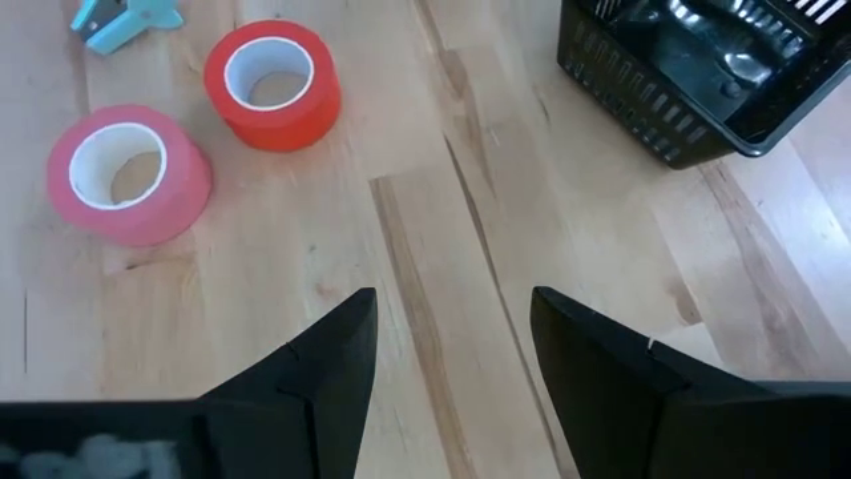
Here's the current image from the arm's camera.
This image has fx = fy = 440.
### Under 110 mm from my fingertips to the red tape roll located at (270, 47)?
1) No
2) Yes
1

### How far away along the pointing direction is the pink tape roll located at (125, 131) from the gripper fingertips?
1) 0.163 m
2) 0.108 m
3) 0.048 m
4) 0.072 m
2

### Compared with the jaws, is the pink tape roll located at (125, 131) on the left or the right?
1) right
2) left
2

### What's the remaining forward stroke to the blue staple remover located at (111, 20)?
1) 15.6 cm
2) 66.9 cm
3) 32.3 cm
1

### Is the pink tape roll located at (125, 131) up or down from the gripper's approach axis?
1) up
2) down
1

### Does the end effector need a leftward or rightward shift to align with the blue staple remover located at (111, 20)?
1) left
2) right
1

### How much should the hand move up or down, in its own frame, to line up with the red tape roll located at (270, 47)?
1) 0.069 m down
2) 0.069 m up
2

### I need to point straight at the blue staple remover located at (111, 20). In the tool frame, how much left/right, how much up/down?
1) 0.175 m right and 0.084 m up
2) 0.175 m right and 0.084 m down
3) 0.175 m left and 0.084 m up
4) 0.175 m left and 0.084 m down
3

